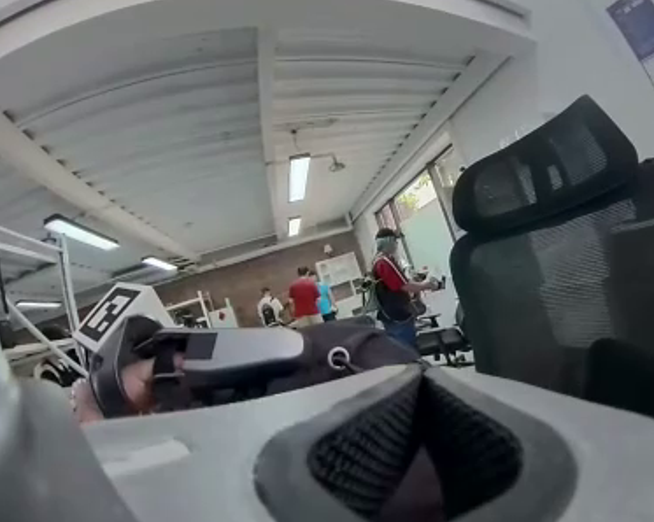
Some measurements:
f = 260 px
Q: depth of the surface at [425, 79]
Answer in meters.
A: 2.12 m
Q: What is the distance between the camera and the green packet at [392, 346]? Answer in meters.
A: not visible
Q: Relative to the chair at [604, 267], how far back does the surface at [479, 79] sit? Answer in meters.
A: 1.63 m
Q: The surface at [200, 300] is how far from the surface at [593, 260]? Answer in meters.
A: 5.47 m
